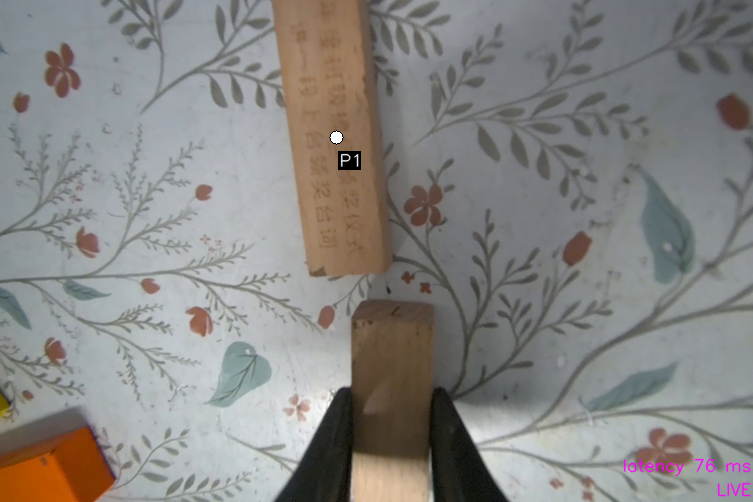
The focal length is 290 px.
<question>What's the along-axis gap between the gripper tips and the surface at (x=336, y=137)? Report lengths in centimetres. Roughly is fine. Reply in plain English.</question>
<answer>2 centimetres more.</answer>
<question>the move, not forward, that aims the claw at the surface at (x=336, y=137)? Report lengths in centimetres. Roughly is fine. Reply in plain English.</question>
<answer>I'd say 2 centimetres left and 8 centimetres up.</answer>
